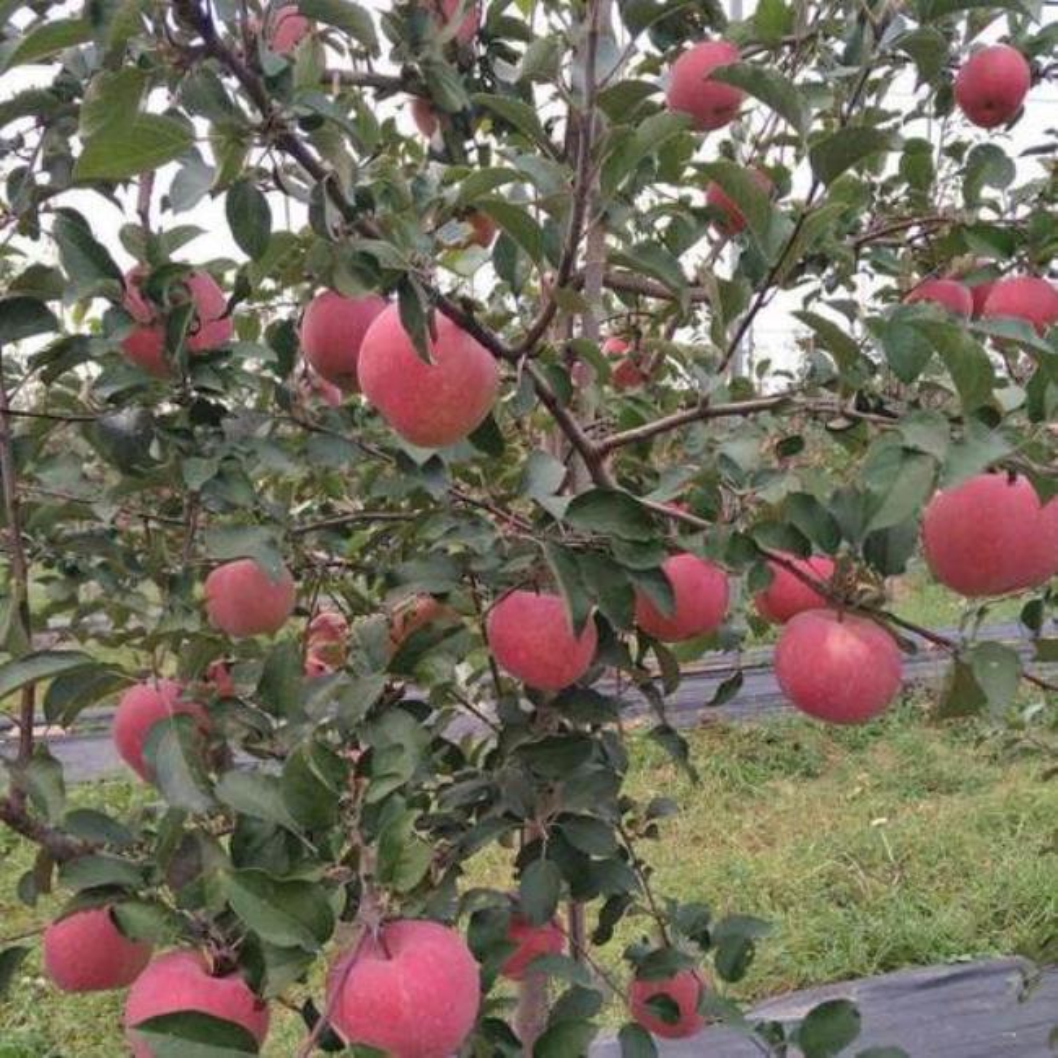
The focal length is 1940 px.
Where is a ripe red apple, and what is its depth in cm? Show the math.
Position in the image: (427, 384)
Opposite edges: (363, 344), (487, 414)
Span in the image = sqrt((487 - 363)^2 + (414 - 344)^2) = 142 px
Physical span ≈ 8.9 cm
Depth = focal length * physical span / span in the image = 1940 * 8.9 / 142 = 121.6 cm
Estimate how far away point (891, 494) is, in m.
1.141
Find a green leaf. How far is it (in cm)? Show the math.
Position in the image: (134, 148)
Opposite edges: (74, 170), (192, 129)
Span in the image = sqrt((192 - 74)^2 + (170 - 129)^2) = 125 px
Physical span ≈ 7.0 cm
Depth = focal length * physical span / span in the image = 1940 * 7.0 / 125 = 108.6 cm
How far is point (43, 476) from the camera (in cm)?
144.5
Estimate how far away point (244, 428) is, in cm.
139.2
